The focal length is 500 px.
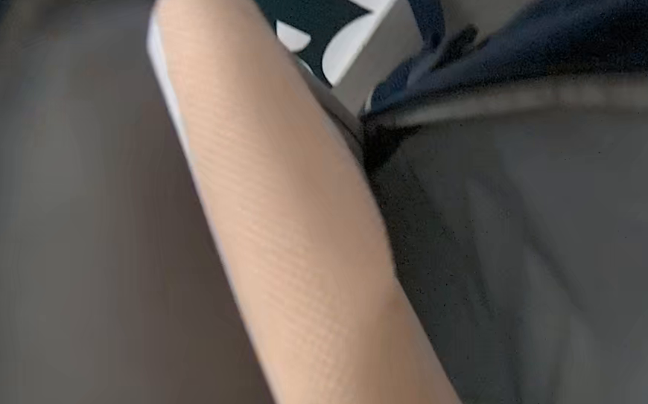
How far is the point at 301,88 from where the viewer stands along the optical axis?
0.08 metres

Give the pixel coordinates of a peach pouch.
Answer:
[317,302]

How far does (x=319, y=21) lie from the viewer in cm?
54.1

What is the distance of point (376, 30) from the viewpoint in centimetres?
51.5

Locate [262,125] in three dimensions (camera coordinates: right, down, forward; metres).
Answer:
(-0.007, -0.009, 0.075)

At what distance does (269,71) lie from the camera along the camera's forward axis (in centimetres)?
7.9

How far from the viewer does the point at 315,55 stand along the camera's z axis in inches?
22.57

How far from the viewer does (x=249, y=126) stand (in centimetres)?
7.4

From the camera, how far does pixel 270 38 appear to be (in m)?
0.08

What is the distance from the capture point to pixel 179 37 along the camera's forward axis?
0.08 meters
